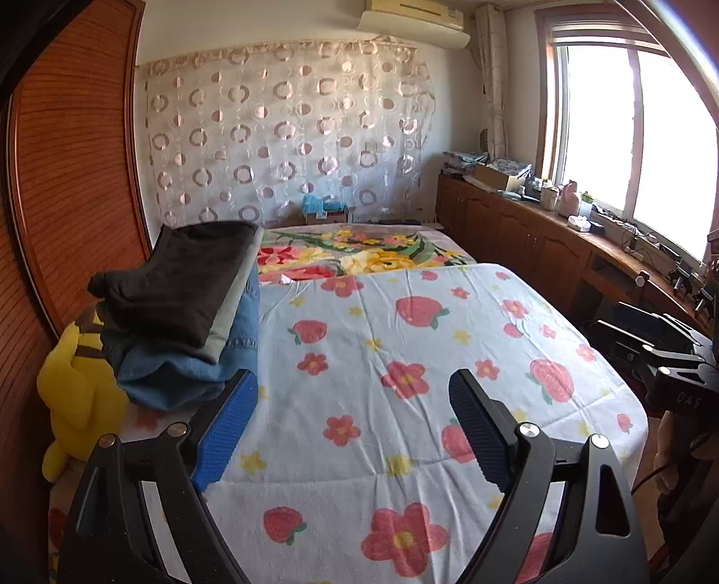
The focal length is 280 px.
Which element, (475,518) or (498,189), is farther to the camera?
(498,189)

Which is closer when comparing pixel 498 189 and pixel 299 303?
pixel 299 303

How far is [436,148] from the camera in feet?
6.248

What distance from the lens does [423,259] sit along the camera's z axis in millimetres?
1176

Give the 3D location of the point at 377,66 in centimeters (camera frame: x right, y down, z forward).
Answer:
(17.1, -170.6, 145.8)

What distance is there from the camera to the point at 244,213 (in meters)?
1.866

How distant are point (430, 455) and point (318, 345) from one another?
0.182 metres

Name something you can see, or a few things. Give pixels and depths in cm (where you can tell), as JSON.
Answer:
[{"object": "wooden wardrobe", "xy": [68, 180]}, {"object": "strawberry sheet", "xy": [405, 342], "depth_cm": 34.3}, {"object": "yellow plush toy", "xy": [77, 395]}, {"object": "flowered blanket", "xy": [369, 256], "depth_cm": 117.0}]

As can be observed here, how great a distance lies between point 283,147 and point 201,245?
5.694ft

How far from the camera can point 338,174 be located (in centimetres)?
189.0

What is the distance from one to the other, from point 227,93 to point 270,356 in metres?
1.974

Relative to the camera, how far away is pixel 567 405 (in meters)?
0.246

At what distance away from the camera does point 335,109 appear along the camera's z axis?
1.610m

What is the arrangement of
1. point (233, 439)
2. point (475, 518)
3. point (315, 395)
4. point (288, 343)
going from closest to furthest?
point (233, 439) → point (475, 518) → point (315, 395) → point (288, 343)

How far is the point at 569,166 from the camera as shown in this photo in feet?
4.265

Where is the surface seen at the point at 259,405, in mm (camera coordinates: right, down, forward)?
(-94, 102, 256)

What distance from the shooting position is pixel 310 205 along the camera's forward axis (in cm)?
189.9

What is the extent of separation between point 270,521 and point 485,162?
226.0 centimetres
